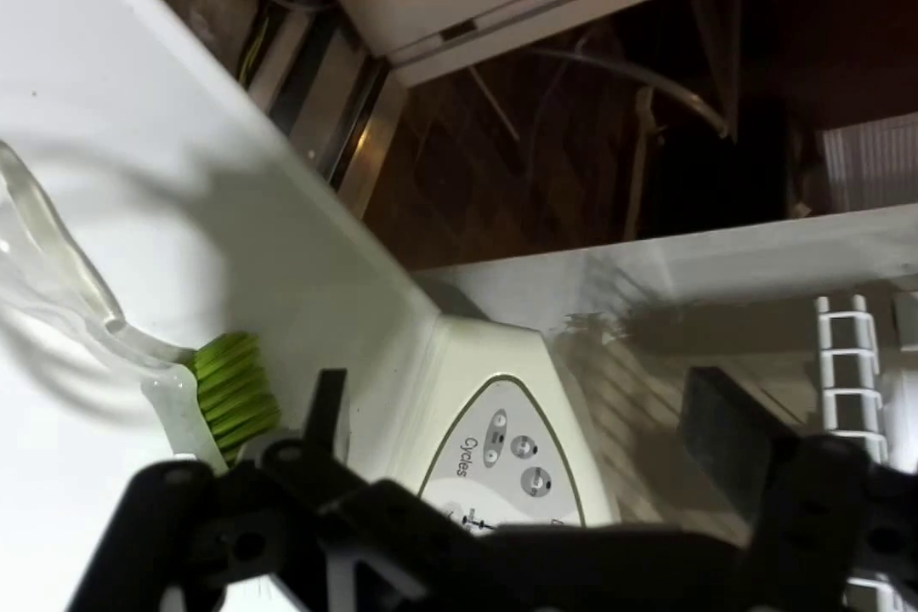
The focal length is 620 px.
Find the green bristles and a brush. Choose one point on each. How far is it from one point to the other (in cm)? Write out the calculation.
Green bristles: pixel (232, 395), depth: about 37.2 cm
Brush: pixel (139, 353), depth: about 33.6 cm
Difference in the image plane: about 4.9 cm
Depth difference = 37.2 - 33.6 = 3.6 cm
Total distance = sqrt(difference in the image plane^2 + depth difference^2) = sqrt(4.9^2 + 3.6^2) = 6.1 cm
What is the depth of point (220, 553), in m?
0.111
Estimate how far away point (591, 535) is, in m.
0.095
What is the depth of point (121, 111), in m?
0.336
